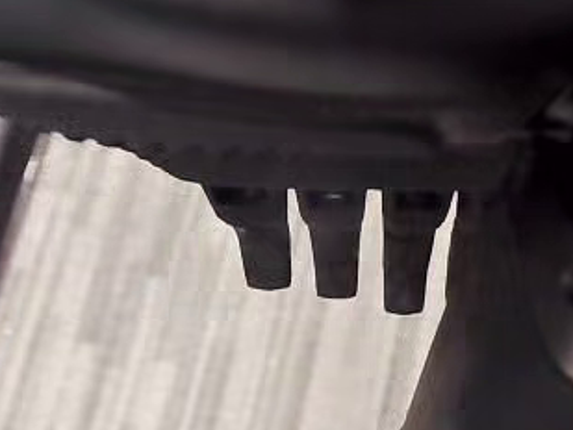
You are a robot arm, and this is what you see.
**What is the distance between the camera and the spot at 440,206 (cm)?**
10.0 cm

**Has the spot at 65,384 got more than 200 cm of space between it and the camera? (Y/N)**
N

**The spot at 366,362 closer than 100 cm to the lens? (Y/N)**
Y

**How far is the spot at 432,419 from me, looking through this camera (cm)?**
8.1 cm

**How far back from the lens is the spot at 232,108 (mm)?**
59 mm

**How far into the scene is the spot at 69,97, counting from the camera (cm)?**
6.5 cm

